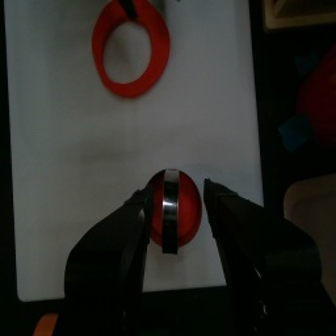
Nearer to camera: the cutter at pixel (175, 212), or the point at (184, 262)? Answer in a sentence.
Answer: Depth-wise, of the cutter at pixel (175, 212) and the point at (184, 262), the nearer is the cutter at pixel (175, 212).
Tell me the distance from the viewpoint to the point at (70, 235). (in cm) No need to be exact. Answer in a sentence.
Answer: The point at (70, 235) appears at a camera distance of 22 centimetres.
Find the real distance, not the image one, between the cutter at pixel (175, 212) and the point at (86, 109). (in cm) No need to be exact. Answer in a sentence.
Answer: The 3D distance between the cutter at pixel (175, 212) and the point at (86, 109) comes to 13 centimetres.
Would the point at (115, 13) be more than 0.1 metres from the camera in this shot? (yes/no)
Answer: Yes.
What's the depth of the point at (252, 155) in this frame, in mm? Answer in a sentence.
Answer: From the viewpoint of this photo, the point at (252, 155) is 208 millimetres away.
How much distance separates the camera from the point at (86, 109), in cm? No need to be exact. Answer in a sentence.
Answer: The z-distance from the camera to the point at (86, 109) is 22 centimetres.
